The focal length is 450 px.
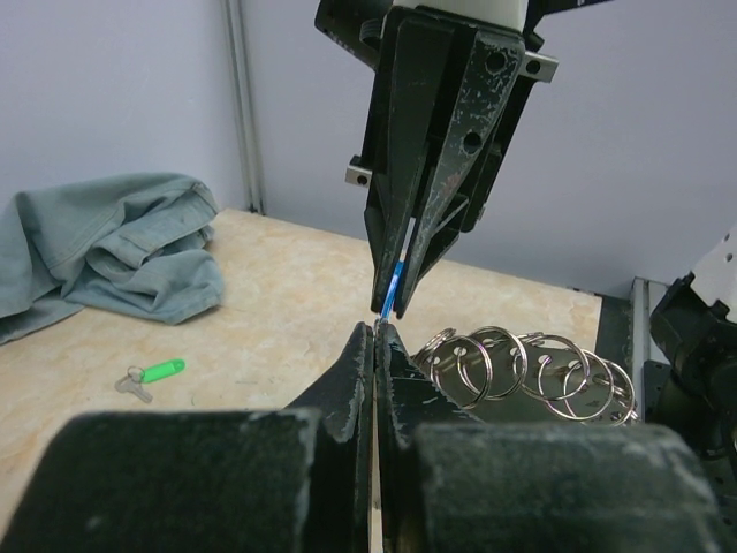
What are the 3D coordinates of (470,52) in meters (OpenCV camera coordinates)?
(0.039, -0.092, 0.183)

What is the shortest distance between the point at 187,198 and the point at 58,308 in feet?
0.747

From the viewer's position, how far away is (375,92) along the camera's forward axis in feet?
0.678

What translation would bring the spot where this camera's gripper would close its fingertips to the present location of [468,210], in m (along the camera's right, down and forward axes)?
(0.049, -0.055, 0.089)

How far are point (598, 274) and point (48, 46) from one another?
2.738 ft

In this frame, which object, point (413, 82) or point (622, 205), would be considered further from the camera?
point (622, 205)

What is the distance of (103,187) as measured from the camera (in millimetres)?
602

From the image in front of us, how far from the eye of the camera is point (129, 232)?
2.027 ft

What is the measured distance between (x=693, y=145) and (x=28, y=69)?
0.851m

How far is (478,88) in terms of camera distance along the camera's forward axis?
0.183m

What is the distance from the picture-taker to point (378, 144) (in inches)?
8.91

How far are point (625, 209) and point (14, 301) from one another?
2.668 feet

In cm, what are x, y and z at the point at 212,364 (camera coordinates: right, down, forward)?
(-18.4, 9.9, 51.0)

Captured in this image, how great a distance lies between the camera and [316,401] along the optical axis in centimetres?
8.4

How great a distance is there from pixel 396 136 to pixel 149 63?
2.201 feet

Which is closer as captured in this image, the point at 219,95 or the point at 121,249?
the point at 121,249

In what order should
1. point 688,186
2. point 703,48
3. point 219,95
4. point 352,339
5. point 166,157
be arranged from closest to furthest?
point 352,339
point 703,48
point 688,186
point 166,157
point 219,95

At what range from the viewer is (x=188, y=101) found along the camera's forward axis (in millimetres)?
772

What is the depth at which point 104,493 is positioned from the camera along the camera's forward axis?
0.031 meters

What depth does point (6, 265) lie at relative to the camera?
52.8cm

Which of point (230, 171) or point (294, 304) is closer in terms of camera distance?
point (294, 304)

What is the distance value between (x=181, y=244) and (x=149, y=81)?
271 millimetres

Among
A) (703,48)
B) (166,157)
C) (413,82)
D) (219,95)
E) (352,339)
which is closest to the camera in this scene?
(352,339)

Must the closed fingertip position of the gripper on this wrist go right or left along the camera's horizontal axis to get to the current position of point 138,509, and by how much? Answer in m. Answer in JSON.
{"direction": "left", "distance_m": 0.017}

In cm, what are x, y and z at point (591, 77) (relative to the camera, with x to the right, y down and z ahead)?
(29.0, -26.7, 59.6)

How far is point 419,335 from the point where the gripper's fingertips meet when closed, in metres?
0.418

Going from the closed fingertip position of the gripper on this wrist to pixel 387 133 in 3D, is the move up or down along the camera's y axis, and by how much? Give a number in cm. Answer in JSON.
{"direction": "up", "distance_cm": 8.7}
